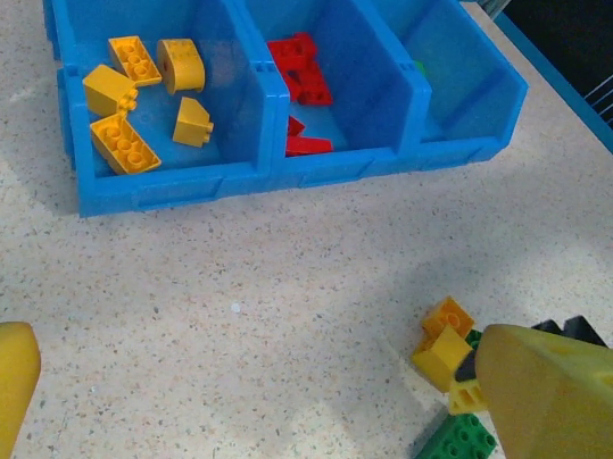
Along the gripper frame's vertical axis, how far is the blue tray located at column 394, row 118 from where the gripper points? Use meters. 0.065 m down
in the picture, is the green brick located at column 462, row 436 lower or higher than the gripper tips lower
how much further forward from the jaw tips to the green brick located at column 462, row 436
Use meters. 0.146 m
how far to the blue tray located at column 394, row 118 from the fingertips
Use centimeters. 37.9 cm
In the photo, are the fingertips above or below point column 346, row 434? above
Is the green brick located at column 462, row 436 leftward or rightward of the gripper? right
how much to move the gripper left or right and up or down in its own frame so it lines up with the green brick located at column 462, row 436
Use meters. 0.159 m to the right / 0.249 m down
